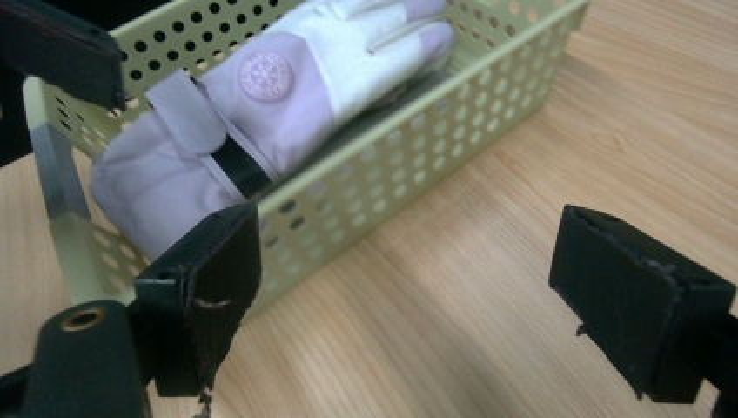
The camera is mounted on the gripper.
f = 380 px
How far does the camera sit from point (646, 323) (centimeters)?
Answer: 6.5 cm
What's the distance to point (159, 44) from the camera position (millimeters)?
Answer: 276 mm
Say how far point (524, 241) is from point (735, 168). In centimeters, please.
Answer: 13.1 cm
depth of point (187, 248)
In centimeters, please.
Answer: 6.9 cm
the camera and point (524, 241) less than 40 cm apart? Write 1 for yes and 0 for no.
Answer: 1
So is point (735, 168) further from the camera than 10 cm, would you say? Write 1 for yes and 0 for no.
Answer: 1
